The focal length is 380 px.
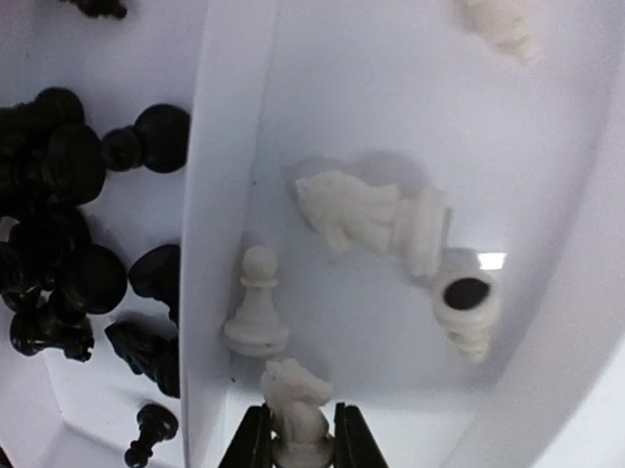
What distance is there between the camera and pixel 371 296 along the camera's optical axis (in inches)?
3.59

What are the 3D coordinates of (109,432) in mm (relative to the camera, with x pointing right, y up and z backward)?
(-87, -86, -133)

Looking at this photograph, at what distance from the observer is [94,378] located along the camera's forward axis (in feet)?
0.389

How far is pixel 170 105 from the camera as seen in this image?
79 millimetres

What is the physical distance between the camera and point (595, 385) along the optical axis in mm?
95

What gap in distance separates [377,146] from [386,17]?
2.7cm

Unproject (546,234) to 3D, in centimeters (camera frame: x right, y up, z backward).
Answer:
(5.6, 0.0, -8.0)

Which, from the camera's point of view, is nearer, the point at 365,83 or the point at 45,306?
the point at 365,83

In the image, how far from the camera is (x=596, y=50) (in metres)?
0.063

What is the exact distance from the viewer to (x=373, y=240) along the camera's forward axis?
0.259ft

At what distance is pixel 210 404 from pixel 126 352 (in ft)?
0.104

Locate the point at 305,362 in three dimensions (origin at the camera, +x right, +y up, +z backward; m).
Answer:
(-0.002, -0.036, -0.102)

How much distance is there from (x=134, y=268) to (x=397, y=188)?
2.66 inches

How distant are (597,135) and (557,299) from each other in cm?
4.3

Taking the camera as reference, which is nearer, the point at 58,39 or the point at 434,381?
the point at 58,39

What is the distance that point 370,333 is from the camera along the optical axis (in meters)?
0.095

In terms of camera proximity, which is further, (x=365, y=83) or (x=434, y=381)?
(x=434, y=381)

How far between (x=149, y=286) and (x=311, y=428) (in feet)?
0.172

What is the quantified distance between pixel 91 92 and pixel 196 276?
2.26 inches

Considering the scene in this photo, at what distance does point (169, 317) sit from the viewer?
101 millimetres

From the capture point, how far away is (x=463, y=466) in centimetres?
10.9
